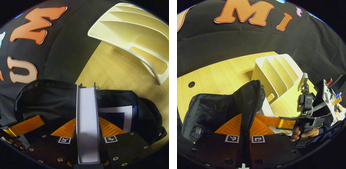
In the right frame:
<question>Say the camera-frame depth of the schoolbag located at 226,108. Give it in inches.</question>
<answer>The schoolbag located at 226,108 is at a depth of 11.2 inches.</answer>
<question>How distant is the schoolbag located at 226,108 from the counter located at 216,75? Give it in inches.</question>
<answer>The real-world distance between the counter located at 216,75 and the schoolbag located at 226,108 is approximately 11.6 inches.</answer>
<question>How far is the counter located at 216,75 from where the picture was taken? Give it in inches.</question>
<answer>In this image, the depth of the counter located at 216,75 is roughly 17.5 inches.</answer>
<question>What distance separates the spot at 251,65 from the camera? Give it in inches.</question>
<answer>The estimated depth of the spot at 251,65 from the camera is 23.9 inches.</answer>
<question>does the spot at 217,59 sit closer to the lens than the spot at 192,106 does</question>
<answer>no</answer>
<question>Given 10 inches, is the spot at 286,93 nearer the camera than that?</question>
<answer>no</answer>
